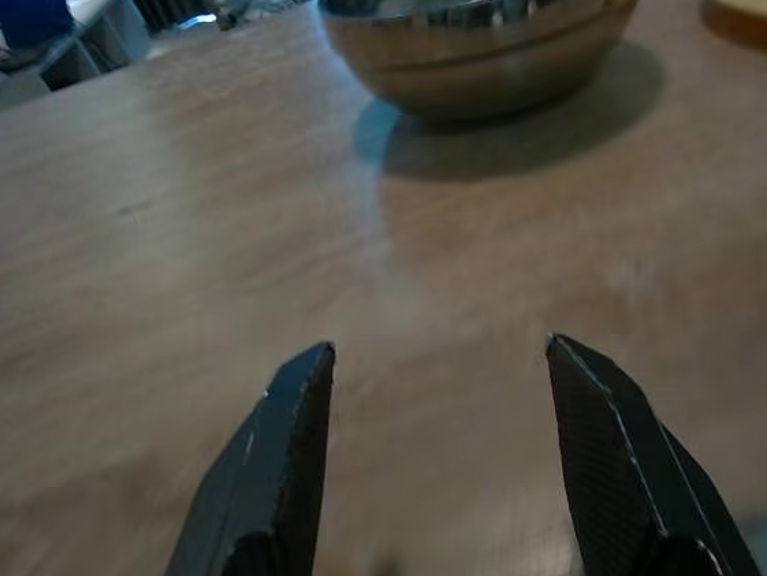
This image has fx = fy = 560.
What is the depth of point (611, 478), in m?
0.079
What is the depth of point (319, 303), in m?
0.222
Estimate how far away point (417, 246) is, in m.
0.232
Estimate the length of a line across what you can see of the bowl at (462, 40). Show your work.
Real size: about 13.4 cm
Endpoints: (330, 40), (618, 40)
Size in pixels = 618 - 330 = 288 px
